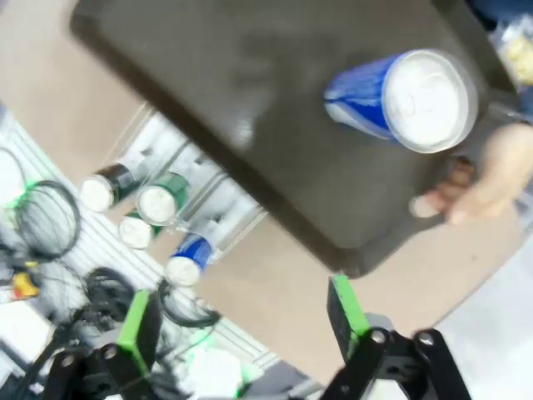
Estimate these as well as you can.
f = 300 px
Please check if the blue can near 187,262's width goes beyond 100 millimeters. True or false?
False.
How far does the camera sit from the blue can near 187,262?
38 centimeters.
